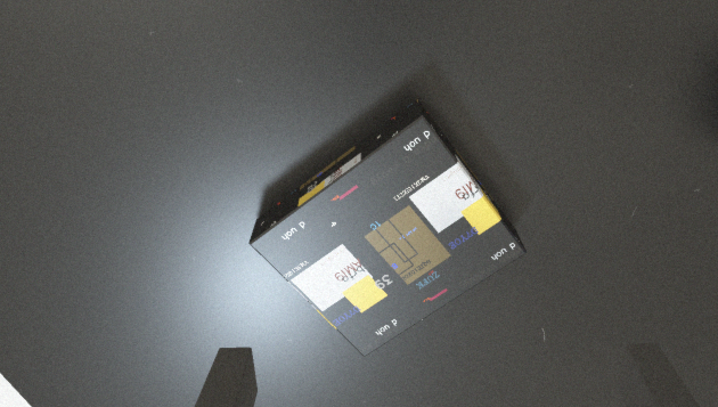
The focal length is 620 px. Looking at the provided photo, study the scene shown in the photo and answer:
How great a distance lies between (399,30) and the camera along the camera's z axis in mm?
248

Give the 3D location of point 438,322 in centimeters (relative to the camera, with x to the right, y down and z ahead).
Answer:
(4.0, 5.9, 30.9)

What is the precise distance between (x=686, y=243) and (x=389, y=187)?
153 mm

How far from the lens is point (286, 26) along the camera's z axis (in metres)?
0.248

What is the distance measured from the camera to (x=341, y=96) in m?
0.260

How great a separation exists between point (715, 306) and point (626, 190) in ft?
0.288

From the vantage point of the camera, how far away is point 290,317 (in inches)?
12.09

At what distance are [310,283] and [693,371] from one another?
217mm

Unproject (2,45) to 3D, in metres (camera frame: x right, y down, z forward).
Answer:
(-0.137, -0.061, 0.252)

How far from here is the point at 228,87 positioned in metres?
0.258

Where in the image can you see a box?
[388, 232]

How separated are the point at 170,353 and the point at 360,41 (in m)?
0.181

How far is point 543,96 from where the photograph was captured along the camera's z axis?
0.259 metres

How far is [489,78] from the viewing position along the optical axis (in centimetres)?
25.6

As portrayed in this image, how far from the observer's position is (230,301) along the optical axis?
0.994 ft
